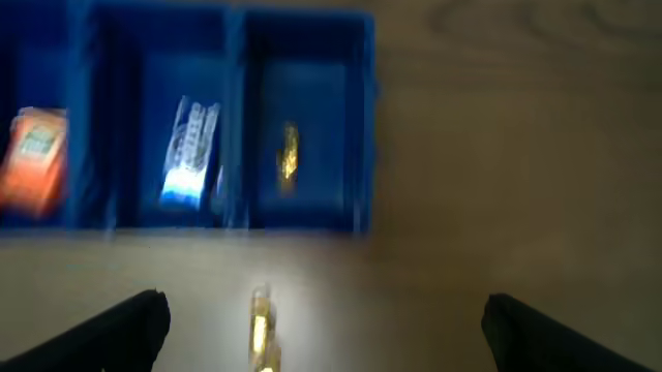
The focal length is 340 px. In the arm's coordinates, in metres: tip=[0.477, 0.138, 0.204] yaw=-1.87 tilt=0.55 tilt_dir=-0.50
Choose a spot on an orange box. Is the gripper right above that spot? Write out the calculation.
Orange box: at (33, 166)
Spot straight below the gripper: (305, 233)
Offset right in the picture ~ -0.195 m
Offset up in the picture ~ 0.048 m
Picture right, in the arm's axes = (cos(yaw), sin(yaw)) = (cos(-1.87), sin(-1.87)) = (-0.295, -0.956)
Picture up, in the arm's axes = (-sin(yaw), cos(yaw)) = (0.956, -0.295)
Move = offset right * picture right + offset up * picture up = -0.195 * (-0.295, -0.956) + 0.048 * (0.956, -0.295) = (0.103, 0.172) m
Goal = tip + move = (0.477, 0.138) + (0.103, 0.172) = (0.580, 0.310) m
Length of the move = sqrt(0.103**2 + 0.172**2) = 0.200 m
Lined up (within 0.02 m)? 0.200 >= 0.02, so no
